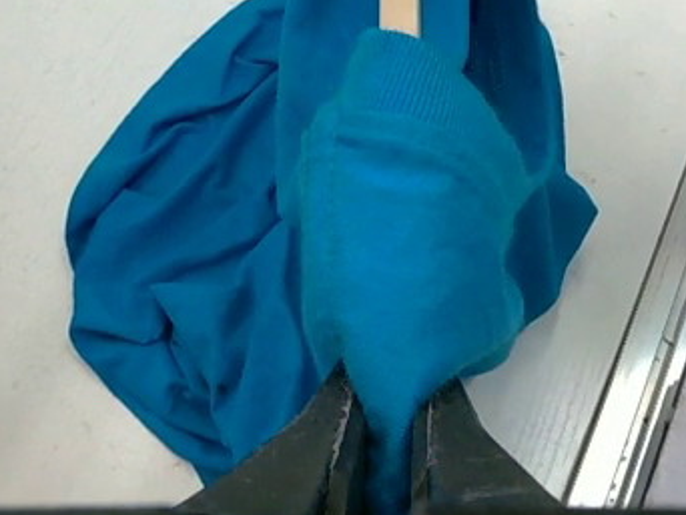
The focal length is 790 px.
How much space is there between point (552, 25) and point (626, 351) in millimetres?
238

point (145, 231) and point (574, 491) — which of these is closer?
point (574, 491)

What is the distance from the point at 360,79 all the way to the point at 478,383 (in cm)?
34.4

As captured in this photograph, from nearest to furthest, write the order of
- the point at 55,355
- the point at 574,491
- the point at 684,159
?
the point at 574,491 < the point at 55,355 < the point at 684,159

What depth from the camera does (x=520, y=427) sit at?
438 mm

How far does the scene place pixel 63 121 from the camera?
1.723ft

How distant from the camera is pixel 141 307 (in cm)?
45.5

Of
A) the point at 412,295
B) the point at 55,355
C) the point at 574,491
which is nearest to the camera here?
the point at 412,295

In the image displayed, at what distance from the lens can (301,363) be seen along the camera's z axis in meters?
0.424

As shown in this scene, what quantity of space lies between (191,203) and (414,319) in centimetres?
38.2

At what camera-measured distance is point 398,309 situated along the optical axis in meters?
0.118

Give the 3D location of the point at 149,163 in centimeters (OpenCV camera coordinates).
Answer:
(-11.5, -5.6, 49.3)

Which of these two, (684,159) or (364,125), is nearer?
(364,125)

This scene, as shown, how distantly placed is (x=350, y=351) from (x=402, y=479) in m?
0.020

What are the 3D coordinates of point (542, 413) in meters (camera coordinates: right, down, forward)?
(0.115, 0.090, 0.441)

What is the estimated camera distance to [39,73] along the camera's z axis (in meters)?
0.540

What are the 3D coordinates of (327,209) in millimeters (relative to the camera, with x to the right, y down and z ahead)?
(-2, -7, 126)

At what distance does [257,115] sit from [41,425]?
0.725 feet

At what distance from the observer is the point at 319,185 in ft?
0.421

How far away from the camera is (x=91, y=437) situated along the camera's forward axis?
17.61 inches

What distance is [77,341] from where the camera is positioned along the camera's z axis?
0.461 metres

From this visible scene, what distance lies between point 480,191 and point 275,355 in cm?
30.8
